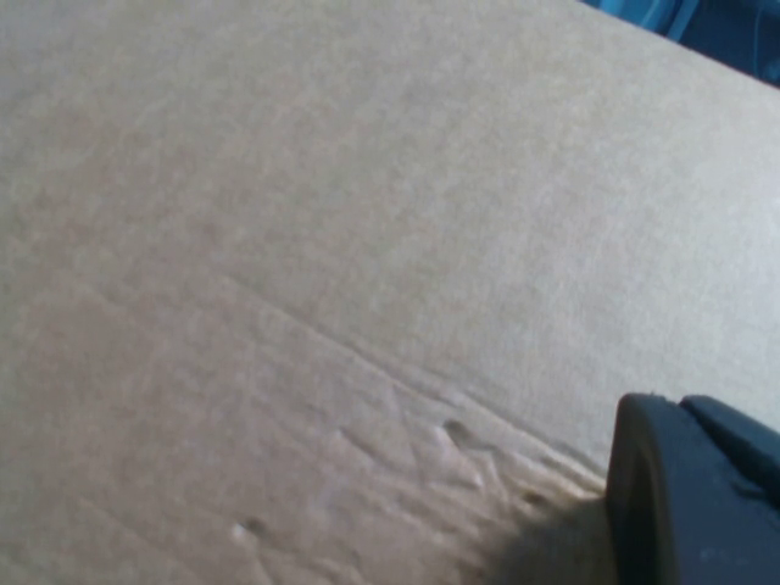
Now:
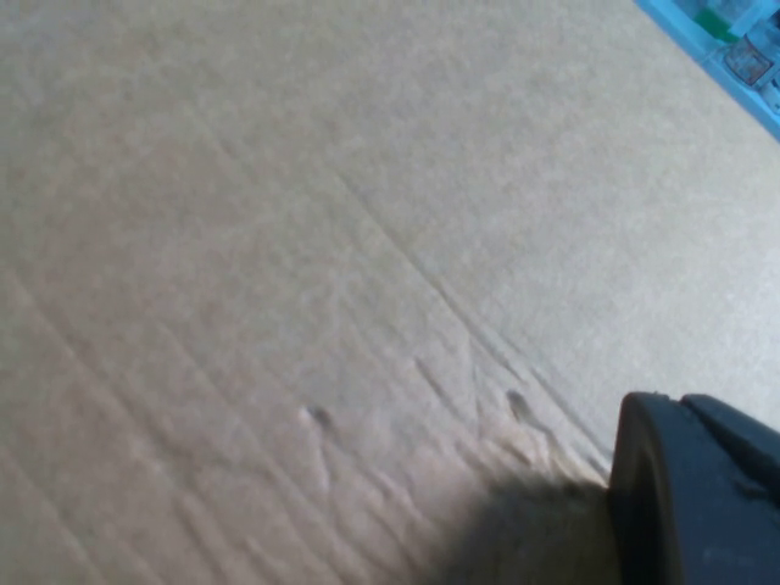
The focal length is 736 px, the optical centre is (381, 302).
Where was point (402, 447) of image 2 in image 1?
[346, 520]
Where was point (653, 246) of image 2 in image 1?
[569, 214]
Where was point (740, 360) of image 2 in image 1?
[688, 296]
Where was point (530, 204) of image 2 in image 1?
[428, 223]
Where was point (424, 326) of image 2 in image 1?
[343, 391]
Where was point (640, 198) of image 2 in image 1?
[544, 169]
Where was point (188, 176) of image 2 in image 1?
[80, 338]
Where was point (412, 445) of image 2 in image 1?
[355, 514]
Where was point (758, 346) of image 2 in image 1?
[706, 274]
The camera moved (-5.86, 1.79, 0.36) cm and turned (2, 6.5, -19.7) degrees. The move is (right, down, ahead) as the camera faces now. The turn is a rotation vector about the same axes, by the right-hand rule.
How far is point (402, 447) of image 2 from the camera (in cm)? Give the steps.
In image 1: (346, 520)
Lens distortion: small
Corrected for the turn = (346, 520) rotated by (-2, -6.5, 19.7) degrees = (184, 512)
Disparity in x = 184 - 402 = -218 px
Pixels from centre = 184 - 381 = -197 px
Depth = (focal length × move right - pixels from centre × move ahead) / disparity = (736 × (-5.86) - (-197) × 0.36) / (-218) = (-4312.96 - (-70.92)) / (-218) = -4242.04 / (-218) = 19.5 cm
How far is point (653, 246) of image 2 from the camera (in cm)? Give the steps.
In image 1: (569, 214)
Lens distortion: small
Corrected for the turn = (569, 214) rotated by (-2, -6.5, 19.7) degrees = (497, 294)
Disparity in x = 497 - 653 = -156 px
Pixels from centre = 497 - 381 = 116 px
Depth = (focal length × move right - pixels from centre × move ahead) / disparity = (736 × (-5.86) - 116 × 0.36) / (-156) = (-4312.96 - 41.76) / (-156) = -4354.72 / (-156) = 27.9 cm
